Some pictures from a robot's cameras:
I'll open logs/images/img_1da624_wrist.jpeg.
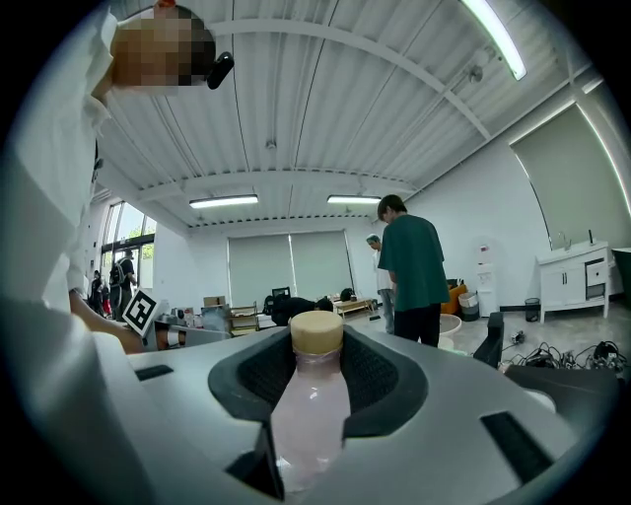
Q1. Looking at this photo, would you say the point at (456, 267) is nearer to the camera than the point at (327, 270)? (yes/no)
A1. yes

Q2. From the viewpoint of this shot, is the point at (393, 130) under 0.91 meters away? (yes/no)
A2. no

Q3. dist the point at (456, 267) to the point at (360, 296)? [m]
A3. 2.75 meters

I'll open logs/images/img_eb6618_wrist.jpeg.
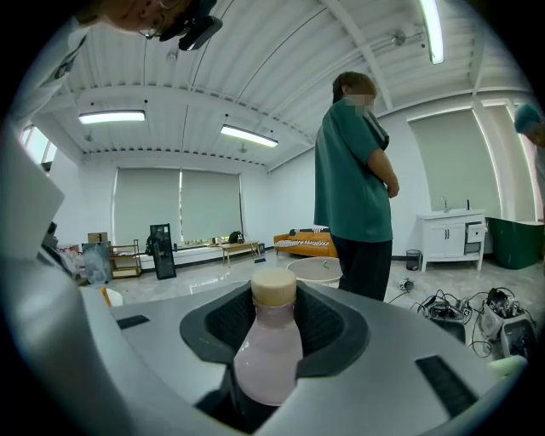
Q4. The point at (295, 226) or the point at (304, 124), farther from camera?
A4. the point at (295, 226)

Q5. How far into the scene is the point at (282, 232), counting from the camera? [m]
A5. 4.21 meters

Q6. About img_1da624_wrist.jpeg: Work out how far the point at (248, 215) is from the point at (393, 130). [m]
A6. 3.61 meters

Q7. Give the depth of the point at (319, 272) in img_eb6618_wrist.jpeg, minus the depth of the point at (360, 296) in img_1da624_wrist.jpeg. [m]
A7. -3.23 meters

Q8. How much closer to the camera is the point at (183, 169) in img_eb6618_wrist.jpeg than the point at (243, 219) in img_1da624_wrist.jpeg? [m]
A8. 0.80 meters

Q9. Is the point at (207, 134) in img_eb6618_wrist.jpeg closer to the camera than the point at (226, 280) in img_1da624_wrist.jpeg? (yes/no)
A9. yes

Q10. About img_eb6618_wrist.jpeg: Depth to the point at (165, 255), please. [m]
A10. 2.03 meters

